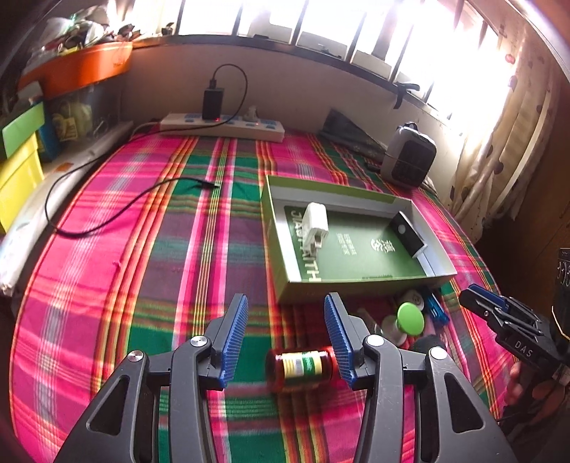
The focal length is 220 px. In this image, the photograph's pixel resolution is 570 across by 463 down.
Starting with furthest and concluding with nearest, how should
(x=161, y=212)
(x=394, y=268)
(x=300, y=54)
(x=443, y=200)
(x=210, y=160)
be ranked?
1. (x=443, y=200)
2. (x=300, y=54)
3. (x=210, y=160)
4. (x=394, y=268)
5. (x=161, y=212)

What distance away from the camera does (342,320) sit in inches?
3.62

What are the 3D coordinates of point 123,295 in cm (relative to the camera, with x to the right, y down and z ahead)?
(-13.6, 4.5, 14.5)

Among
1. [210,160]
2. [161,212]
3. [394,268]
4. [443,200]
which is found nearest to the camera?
[161,212]

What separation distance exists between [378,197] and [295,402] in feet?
0.934

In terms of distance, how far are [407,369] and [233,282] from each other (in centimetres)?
15.4

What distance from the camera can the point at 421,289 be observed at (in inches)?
8.49

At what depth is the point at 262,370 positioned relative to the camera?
0.141 metres

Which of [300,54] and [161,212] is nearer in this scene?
[161,212]

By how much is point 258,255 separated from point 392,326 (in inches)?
5.82

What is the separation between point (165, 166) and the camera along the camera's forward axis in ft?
0.908

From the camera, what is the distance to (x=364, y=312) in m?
0.187

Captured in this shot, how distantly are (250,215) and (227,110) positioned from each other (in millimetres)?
362

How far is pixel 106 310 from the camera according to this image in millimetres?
131

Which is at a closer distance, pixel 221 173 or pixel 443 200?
pixel 221 173

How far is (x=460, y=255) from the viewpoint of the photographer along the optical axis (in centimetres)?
32.8

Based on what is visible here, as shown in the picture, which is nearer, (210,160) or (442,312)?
(442,312)

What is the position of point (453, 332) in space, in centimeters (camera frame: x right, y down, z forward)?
(21.5, 11.6, 20.0)

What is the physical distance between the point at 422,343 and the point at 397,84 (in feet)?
2.042

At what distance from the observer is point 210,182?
26.5cm

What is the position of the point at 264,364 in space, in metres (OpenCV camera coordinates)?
(-0.015, 0.091, 0.145)

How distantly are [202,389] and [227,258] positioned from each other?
14.6 centimetres

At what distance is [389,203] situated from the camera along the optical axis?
1.028ft
